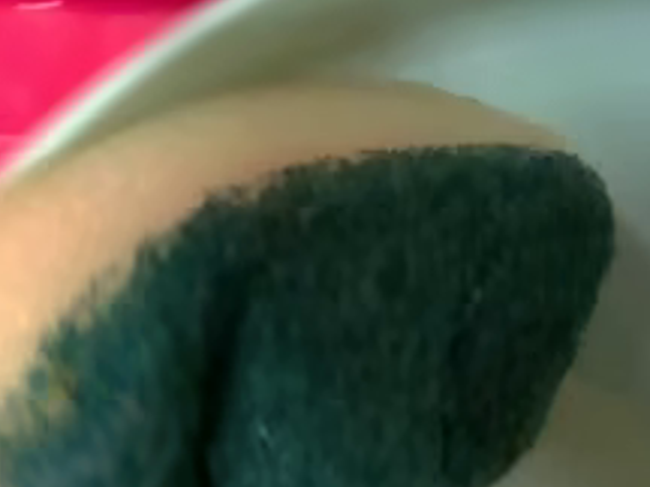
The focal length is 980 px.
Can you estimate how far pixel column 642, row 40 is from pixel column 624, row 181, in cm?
1.5 cm
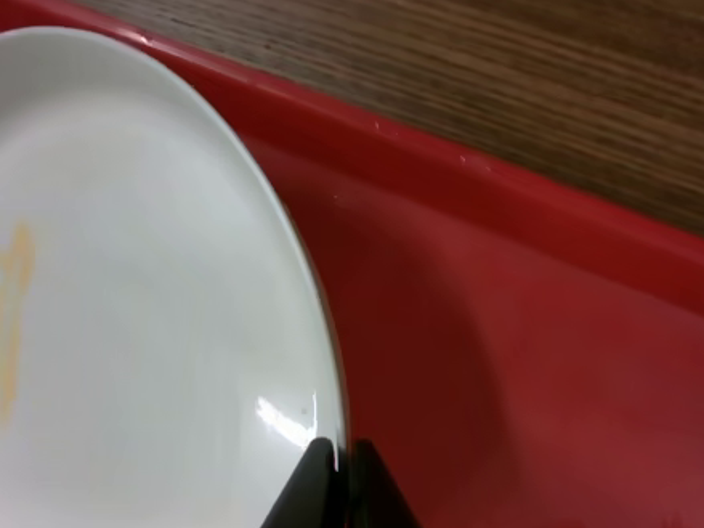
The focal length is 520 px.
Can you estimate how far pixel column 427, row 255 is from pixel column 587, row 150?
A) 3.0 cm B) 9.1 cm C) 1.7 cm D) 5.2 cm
D)
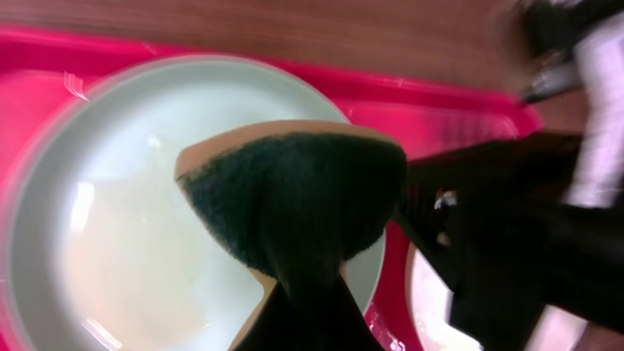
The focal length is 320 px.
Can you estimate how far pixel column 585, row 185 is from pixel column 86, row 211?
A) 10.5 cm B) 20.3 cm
B)
